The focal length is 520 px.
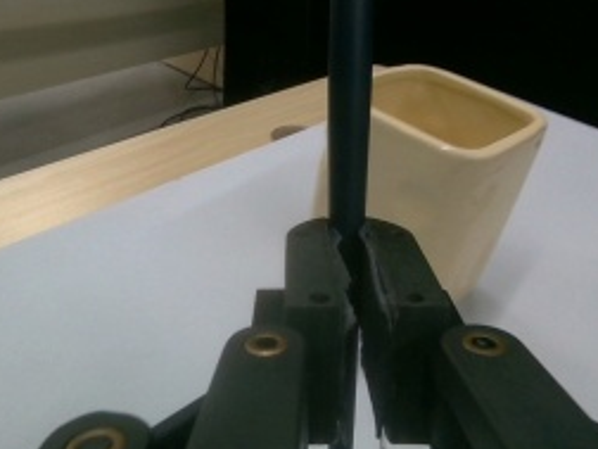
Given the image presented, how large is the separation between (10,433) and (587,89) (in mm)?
968

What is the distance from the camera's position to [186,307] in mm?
265

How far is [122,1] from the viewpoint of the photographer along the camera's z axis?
1489 millimetres

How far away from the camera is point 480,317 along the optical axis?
11.31 inches

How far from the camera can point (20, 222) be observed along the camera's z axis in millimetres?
334

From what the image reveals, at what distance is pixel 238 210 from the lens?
33.9 centimetres

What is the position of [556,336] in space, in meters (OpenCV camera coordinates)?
(0.142, 0.062, 0.283)

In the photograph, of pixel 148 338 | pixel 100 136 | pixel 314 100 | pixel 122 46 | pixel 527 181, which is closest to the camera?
pixel 148 338

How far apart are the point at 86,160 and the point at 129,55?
52.21 inches

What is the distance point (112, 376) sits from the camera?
22.6 centimetres

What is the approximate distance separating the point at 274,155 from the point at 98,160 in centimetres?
13.9

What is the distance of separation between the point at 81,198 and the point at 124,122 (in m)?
1.52

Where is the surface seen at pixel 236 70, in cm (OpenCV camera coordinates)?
(-17.2, -42.1, 141.2)

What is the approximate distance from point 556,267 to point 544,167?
146mm

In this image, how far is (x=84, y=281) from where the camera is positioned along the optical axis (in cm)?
27.0

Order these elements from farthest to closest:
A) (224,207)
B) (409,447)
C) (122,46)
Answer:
(122,46)
(224,207)
(409,447)

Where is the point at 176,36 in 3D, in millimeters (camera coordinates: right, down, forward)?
(-405, -621, 1711)

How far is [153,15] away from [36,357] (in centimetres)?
157.4

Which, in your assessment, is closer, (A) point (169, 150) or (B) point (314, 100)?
(A) point (169, 150)

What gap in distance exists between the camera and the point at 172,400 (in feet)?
0.72

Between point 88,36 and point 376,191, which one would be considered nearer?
point 376,191

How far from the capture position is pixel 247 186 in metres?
0.36

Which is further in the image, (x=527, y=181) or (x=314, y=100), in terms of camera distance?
(x=314, y=100)
